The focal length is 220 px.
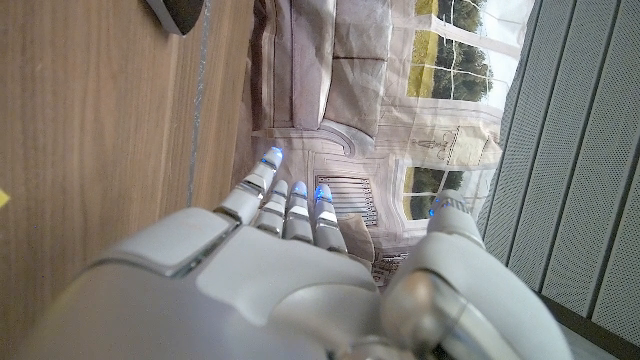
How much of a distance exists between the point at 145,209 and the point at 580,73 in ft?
6.202

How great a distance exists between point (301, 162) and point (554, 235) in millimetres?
1389

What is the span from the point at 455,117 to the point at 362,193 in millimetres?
321

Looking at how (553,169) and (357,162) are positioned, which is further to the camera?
(553,169)

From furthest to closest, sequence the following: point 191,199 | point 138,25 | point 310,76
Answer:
point 310,76 > point 191,199 > point 138,25

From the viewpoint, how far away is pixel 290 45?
0.581 metres

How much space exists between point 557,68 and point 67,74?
1.949 meters

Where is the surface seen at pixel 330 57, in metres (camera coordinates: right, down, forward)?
(0.019, -0.329, 0.610)

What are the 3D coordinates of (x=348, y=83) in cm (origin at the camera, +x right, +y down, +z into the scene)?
(6.9, -26.8, 62.0)

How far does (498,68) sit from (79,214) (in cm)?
92.6

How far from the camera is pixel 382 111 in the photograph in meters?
0.627

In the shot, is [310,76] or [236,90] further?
[310,76]

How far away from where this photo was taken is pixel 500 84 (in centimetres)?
66.2

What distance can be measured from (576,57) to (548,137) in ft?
1.311

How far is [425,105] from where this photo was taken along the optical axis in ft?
2.008

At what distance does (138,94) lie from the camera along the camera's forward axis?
0.762ft

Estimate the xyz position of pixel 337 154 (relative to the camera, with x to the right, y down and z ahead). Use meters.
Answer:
(0.039, -0.087, 0.628)

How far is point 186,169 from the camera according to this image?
14.31 inches

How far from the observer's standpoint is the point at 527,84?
1.388m

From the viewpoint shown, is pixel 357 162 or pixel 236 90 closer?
pixel 236 90

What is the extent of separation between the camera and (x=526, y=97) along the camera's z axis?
138.3 centimetres

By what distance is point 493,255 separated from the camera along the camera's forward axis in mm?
1402

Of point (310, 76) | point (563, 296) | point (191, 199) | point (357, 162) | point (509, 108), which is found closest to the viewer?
point (191, 199)
